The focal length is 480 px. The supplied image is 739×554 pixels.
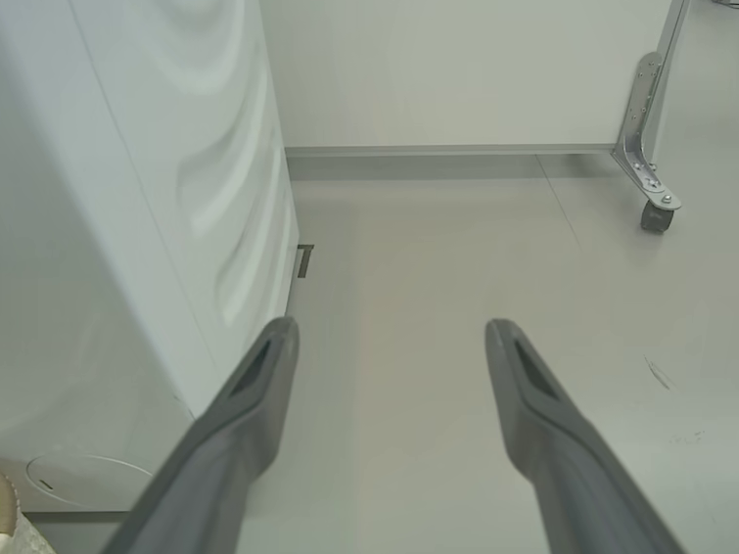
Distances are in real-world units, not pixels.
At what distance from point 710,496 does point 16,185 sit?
606mm

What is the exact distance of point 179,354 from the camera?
0.313 m

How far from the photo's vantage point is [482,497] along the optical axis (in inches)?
18.02

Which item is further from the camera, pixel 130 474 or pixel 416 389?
pixel 416 389

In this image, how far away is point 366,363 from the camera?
60.7 centimetres

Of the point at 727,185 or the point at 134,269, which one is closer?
the point at 134,269

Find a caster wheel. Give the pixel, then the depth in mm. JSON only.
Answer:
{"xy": [654, 217], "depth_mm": 786}

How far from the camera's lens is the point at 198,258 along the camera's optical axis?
1.180 feet

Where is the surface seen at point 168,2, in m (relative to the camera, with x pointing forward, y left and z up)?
(0.333, 0.134, 0.183)

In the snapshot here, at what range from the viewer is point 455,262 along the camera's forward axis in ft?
2.505

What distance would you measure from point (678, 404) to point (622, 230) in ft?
1.192

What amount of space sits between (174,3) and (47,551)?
1.378ft

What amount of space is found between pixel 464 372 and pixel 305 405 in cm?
19.9

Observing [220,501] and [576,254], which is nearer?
[220,501]

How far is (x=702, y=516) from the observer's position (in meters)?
0.430

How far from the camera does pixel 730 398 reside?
0.535 metres

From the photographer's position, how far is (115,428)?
33.5 centimetres

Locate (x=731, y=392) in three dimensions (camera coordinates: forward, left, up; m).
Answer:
(0.543, -0.429, -0.135)
